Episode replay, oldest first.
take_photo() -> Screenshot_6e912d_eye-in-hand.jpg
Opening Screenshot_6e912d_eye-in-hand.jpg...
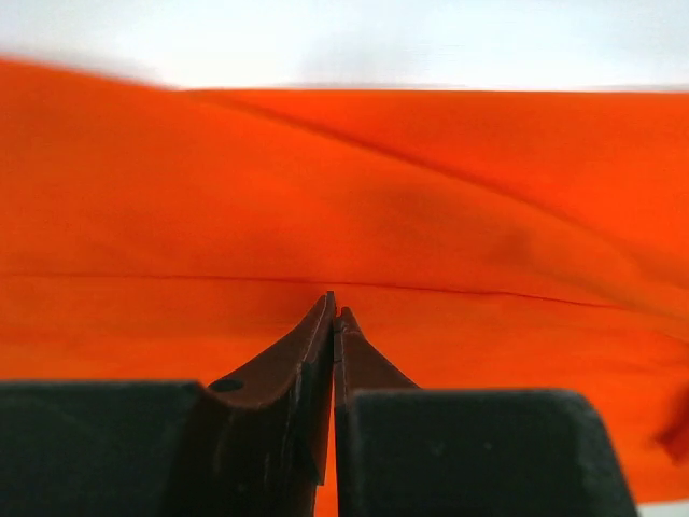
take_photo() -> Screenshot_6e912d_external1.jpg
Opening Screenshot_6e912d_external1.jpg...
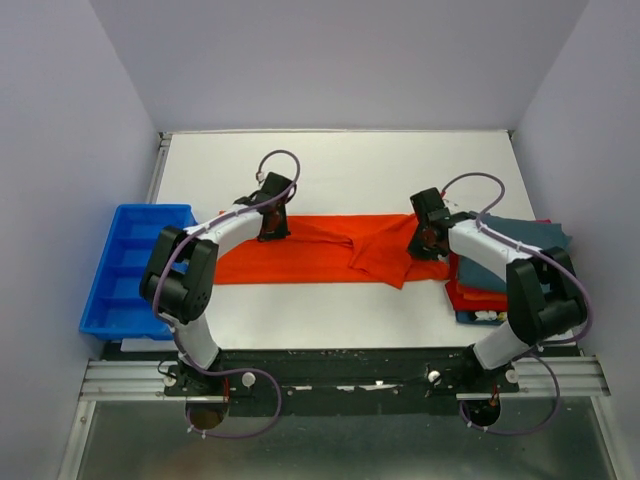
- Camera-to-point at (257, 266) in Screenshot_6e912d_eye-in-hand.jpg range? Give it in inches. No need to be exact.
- roughly 7 in
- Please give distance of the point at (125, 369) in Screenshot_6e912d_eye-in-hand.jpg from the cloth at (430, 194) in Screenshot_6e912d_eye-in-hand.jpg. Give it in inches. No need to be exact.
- roughly 6 in
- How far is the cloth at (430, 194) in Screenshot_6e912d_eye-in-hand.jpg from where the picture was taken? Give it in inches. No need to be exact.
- roughly 6 in
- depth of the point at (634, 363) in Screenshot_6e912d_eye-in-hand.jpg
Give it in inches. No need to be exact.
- roughly 7 in
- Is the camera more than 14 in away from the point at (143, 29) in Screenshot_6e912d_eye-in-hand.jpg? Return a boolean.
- false
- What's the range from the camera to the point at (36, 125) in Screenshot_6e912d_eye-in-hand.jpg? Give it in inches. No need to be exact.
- roughly 6 in
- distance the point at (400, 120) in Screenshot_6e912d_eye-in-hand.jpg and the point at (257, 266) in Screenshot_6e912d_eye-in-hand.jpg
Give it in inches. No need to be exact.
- roughly 3 in
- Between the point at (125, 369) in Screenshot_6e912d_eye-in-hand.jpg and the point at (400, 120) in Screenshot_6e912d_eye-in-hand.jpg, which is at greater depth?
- the point at (125, 369) in Screenshot_6e912d_eye-in-hand.jpg
